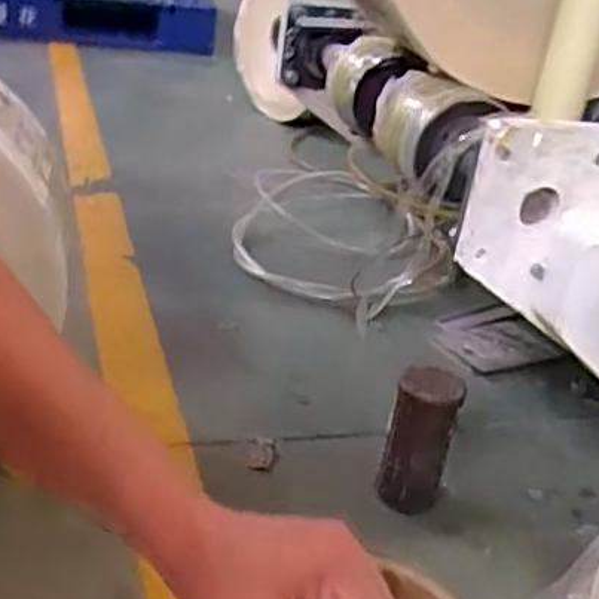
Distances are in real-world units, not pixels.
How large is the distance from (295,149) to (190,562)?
1.473m

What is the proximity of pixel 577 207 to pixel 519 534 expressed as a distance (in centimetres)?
37.2

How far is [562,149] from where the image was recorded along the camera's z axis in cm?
65.8

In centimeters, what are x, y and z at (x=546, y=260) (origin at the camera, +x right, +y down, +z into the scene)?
(19.9, -3.1, 69.8)

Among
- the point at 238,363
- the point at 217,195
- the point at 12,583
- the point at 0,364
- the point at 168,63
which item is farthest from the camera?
the point at 168,63

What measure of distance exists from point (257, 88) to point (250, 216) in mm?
599

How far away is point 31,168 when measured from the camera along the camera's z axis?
77.7 centimetres

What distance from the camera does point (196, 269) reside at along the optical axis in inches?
52.57

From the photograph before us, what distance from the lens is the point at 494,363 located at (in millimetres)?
1192

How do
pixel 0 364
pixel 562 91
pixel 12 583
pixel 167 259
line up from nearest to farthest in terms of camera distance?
pixel 0 364 < pixel 12 583 < pixel 562 91 < pixel 167 259

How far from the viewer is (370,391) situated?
118.0 centimetres

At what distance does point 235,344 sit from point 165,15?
1.432 meters

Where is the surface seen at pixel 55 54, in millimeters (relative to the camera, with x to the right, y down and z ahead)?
(-618, -620, 2157)

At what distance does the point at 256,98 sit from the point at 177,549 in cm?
170.8

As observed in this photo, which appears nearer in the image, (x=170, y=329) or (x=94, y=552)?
(x=94, y=552)

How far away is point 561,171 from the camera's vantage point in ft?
2.200

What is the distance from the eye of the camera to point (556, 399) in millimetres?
1137

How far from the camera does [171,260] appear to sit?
4.474 ft

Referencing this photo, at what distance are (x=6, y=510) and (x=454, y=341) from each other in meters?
0.659

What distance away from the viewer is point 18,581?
2.492ft

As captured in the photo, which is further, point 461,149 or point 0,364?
point 461,149

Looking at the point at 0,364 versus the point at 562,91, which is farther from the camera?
the point at 562,91

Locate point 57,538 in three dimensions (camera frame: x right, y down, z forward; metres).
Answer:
(-0.237, 0.234, 0.812)
